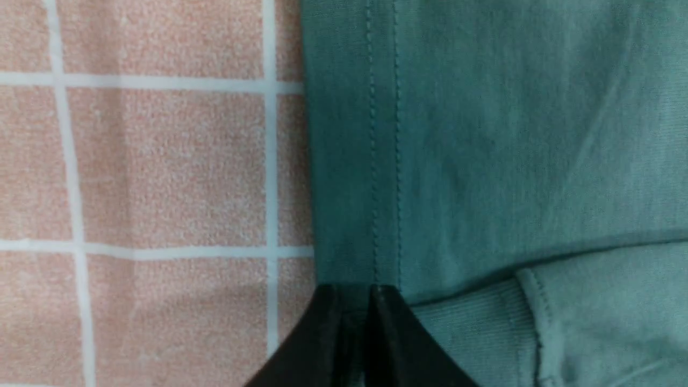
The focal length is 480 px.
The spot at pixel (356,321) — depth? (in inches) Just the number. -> 4.7
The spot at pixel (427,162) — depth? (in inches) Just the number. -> 4.5
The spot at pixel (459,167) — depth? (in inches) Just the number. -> 4.5
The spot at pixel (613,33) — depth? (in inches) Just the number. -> 4.3
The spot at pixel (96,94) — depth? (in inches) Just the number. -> 4.3
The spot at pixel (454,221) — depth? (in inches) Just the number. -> 4.6
